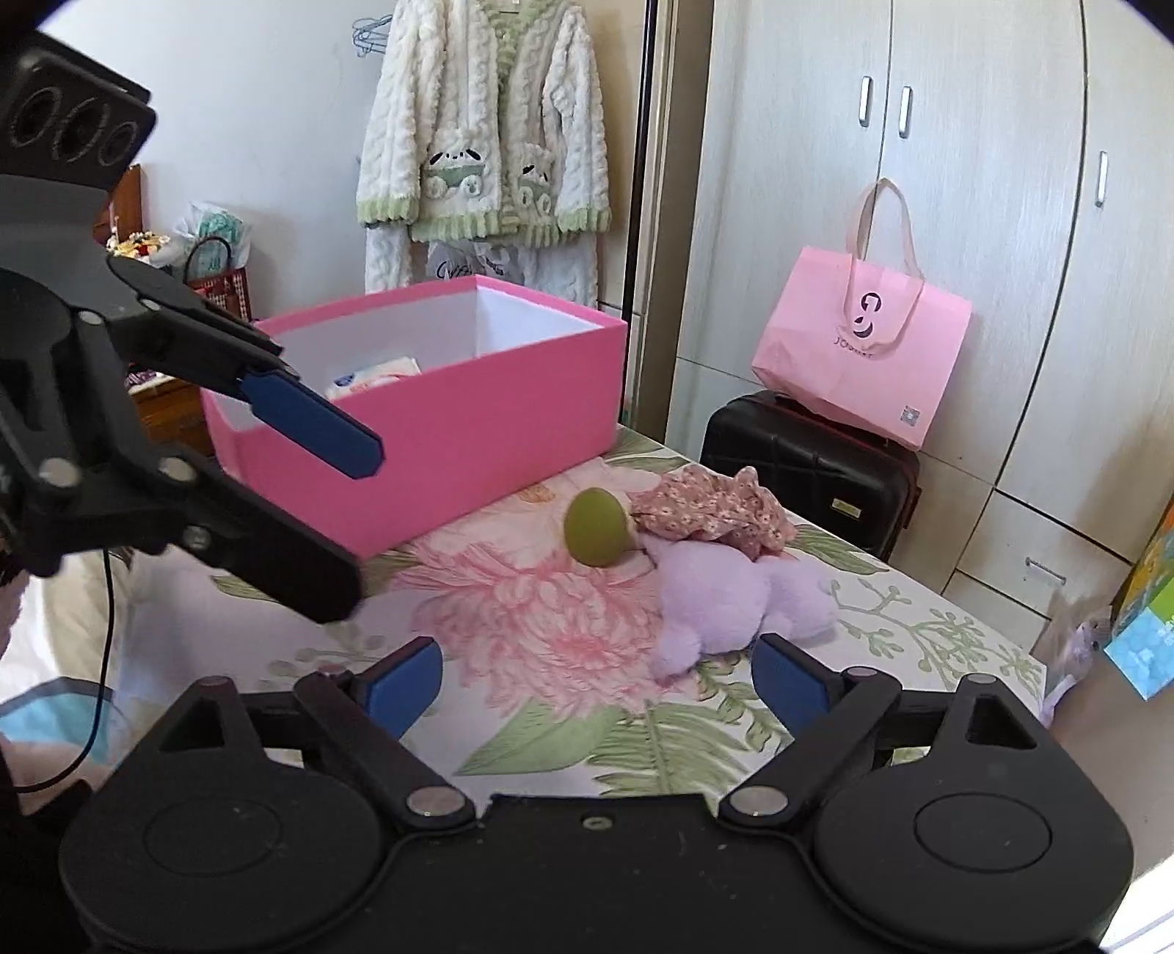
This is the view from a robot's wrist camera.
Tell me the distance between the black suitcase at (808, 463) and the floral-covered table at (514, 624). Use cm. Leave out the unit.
64.5
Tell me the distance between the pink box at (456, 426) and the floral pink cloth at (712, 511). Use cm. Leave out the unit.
16.1
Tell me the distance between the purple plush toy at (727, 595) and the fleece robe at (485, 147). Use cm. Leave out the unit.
103.5
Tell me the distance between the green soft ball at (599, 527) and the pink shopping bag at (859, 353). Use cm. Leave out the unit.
65.3
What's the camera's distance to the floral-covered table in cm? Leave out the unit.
29.1
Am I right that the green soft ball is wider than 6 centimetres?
no
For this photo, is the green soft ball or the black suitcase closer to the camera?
green soft ball
